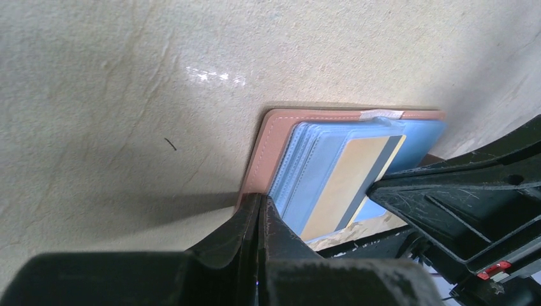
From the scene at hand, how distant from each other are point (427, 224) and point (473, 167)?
1.89 inches

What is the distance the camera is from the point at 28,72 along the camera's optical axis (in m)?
0.071

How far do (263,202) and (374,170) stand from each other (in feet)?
0.292

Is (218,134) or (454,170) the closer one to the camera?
(218,134)

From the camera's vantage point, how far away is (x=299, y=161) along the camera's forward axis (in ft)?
0.456

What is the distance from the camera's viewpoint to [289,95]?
0.399 feet

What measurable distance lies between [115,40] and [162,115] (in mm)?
28

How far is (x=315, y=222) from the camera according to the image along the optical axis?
0.185 meters

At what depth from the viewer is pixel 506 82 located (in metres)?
0.242

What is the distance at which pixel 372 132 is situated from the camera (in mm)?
153

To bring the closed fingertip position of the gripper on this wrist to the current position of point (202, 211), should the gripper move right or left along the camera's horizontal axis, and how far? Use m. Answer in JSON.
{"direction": "left", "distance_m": 0.028}

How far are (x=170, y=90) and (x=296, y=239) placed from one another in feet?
0.212

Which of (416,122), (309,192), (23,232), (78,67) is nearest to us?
(78,67)

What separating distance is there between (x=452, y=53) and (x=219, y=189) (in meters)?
0.164

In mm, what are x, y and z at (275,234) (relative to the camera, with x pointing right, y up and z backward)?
(0, -26, -89)

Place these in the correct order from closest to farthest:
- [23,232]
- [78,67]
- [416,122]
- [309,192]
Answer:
[78,67] < [23,232] < [309,192] < [416,122]

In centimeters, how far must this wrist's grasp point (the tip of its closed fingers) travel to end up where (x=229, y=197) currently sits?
1.7

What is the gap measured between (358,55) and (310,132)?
4.3cm

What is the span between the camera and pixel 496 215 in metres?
0.174

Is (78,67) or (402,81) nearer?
(78,67)

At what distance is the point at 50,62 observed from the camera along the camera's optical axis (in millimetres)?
72

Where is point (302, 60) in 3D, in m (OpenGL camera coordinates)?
(0.011, 0.039, -0.114)

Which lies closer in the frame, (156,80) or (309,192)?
(156,80)

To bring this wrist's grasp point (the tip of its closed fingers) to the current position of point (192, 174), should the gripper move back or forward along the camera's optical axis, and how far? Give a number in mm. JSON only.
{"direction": "back", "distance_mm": 29}

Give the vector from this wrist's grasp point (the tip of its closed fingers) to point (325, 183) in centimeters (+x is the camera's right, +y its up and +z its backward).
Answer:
(3.7, 0.8, -1.1)

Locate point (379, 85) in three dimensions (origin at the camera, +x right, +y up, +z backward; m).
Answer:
(0.057, 0.039, -0.150)

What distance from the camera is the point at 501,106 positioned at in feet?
0.892
